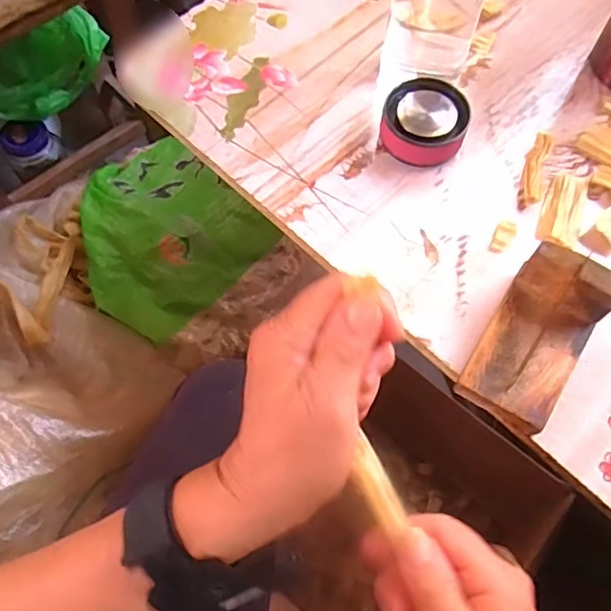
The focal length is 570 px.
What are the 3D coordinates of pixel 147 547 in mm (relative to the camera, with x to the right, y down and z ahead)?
(-67, 103, 240)

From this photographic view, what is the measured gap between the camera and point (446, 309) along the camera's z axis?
0.418 metres

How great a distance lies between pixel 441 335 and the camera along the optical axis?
0.408 metres

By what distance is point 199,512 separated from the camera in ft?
0.811

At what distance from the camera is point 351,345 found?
0.242 metres

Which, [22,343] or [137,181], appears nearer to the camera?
[22,343]

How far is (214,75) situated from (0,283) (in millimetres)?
386

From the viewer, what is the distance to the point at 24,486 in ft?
1.826

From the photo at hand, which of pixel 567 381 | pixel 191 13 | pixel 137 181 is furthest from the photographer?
pixel 137 181

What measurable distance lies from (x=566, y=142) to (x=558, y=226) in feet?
0.283

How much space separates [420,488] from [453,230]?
445mm

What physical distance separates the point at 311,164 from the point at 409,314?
15.0cm

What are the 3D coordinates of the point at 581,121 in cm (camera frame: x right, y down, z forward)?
(23.2, -15.4, 48.8)

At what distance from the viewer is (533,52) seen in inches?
20.65

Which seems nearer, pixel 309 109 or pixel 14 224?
pixel 309 109

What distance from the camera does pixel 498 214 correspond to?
17.61 inches

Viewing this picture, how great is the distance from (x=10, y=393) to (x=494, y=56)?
59.4 centimetres

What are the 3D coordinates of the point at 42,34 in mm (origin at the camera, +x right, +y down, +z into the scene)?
(-376, -387, 843)

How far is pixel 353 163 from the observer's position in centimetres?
47.3

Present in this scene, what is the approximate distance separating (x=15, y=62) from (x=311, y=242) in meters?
0.641

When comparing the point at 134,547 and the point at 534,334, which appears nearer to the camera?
the point at 134,547

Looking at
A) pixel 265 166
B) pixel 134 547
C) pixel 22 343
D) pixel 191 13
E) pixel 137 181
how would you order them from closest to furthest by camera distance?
pixel 134 547 < pixel 265 166 < pixel 191 13 < pixel 22 343 < pixel 137 181

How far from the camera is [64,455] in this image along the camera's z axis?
1.912 ft
